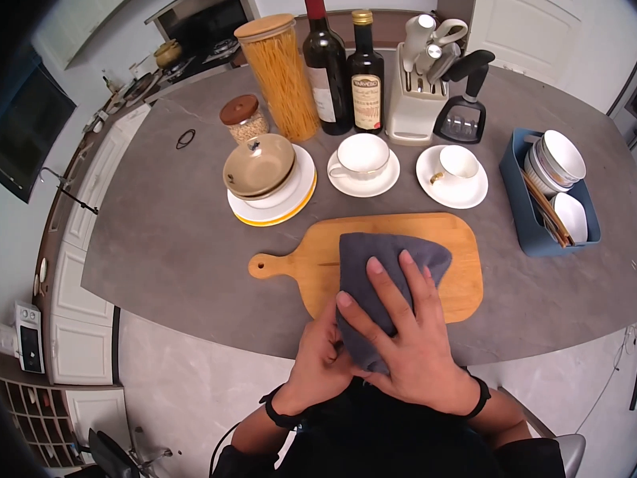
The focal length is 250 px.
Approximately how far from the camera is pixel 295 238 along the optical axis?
42.4 centimetres

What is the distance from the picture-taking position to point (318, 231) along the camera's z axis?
41.9 cm

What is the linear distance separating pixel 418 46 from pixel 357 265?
29.1 centimetres

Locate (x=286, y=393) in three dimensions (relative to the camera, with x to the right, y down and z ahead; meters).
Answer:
(-0.042, 0.179, 0.243)

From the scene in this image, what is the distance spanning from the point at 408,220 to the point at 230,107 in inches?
17.45

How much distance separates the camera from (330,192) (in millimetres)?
452

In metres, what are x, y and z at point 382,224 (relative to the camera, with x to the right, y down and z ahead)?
(0.105, -0.024, 0.394)

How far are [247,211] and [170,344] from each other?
150.2 centimetres

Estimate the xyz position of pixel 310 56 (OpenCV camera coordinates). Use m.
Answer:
(-0.022, -0.304, 0.328)

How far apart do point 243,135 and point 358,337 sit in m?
0.468

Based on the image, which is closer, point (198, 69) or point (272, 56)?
point (272, 56)

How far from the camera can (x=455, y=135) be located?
0.433 m

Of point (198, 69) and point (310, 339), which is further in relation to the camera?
point (198, 69)

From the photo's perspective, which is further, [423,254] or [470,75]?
[470,75]

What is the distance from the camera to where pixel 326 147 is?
488 millimetres

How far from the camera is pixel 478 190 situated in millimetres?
374

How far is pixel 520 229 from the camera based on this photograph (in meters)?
0.342

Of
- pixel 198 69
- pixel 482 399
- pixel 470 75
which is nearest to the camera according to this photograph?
pixel 482 399

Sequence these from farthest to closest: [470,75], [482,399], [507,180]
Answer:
[507,180]
[470,75]
[482,399]

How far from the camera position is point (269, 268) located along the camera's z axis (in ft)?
1.335

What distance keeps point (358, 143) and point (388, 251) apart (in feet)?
0.799

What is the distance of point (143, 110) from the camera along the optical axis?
47.92 inches

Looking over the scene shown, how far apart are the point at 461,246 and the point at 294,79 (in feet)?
1.359
